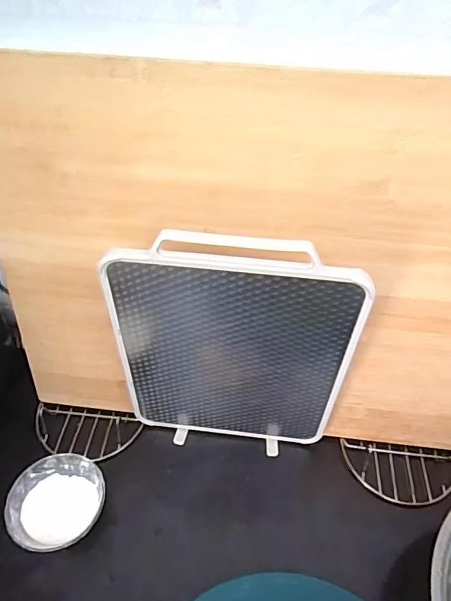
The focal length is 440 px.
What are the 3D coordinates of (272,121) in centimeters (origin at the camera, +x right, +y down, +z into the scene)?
(4.7, -18.0, 44.2)

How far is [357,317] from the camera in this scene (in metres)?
0.467

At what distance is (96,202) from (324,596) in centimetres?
54.7

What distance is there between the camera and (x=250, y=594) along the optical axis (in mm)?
533

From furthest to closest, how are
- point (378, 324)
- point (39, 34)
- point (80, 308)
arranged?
point (80, 308) > point (378, 324) > point (39, 34)

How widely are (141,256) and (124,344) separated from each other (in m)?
0.150

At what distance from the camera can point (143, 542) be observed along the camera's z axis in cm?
58.3

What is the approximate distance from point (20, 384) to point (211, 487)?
36.7cm

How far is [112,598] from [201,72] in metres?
0.612

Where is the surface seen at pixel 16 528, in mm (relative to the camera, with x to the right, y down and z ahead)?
(-264, 289, 554)

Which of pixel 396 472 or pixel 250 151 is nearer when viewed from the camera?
pixel 250 151

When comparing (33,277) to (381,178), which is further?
(33,277)

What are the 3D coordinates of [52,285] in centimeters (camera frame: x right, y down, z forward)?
(-23.6, -2.0, 59.7)

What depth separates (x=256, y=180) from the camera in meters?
0.472

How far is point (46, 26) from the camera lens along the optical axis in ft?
1.422

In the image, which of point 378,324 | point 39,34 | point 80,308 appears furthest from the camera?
point 80,308

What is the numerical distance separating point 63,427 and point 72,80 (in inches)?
19.73

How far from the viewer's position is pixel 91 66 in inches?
16.78

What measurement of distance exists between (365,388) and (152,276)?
35.0 cm

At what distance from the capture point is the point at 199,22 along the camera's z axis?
0.407 metres

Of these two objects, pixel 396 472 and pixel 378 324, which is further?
pixel 396 472

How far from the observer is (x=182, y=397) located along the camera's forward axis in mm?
637

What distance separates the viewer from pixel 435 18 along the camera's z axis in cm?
38.8
